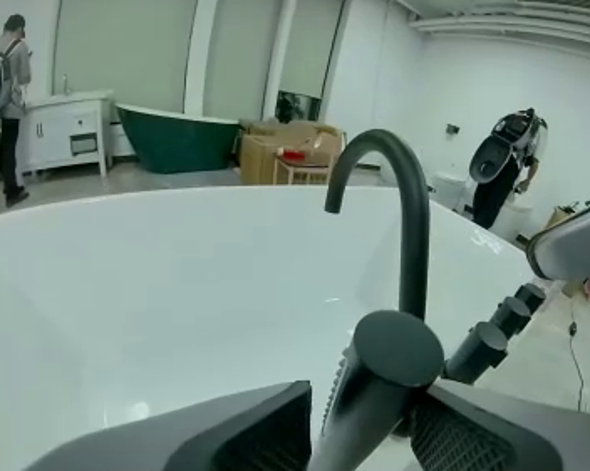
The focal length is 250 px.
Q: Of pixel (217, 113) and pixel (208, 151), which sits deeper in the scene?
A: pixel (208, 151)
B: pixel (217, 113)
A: B
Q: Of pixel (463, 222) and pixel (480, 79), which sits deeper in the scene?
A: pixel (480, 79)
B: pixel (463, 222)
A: A
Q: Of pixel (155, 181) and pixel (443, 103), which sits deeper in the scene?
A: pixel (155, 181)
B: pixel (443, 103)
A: B
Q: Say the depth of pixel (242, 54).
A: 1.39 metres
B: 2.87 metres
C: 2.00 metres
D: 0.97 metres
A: B
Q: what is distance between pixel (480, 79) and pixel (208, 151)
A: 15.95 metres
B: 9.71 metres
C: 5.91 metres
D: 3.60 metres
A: D
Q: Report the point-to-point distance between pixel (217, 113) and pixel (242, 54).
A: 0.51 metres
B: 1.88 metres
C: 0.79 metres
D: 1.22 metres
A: C
